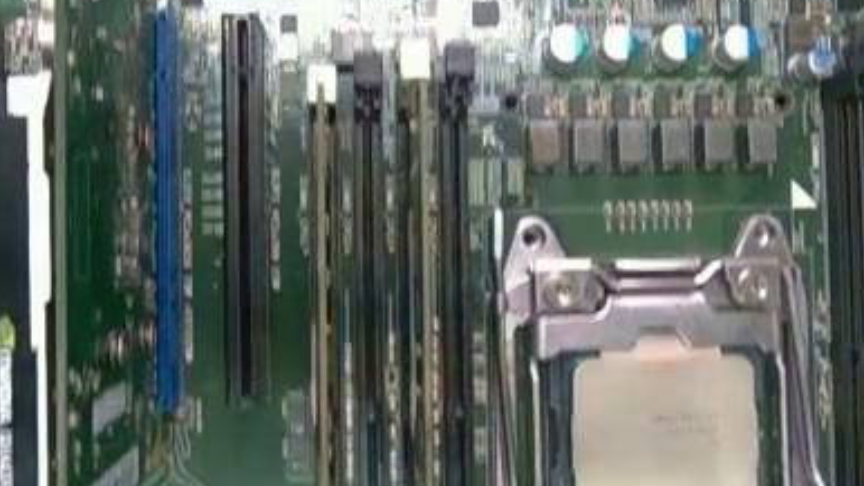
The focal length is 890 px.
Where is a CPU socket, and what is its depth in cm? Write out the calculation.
Pixel: (661, 372)
Opposite edges: (516, 434), (816, 420)
Size in the image = sqrt((816 - 516)**2 + (434 - 420)**2) = 300 px
True size ~ 7.1 cm
Depth = focal length * true size / size in the image = 890 * 7.1 / 300 = 21.1 cm
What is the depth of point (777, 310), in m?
0.209
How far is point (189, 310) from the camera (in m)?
0.208
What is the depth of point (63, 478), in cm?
13.6
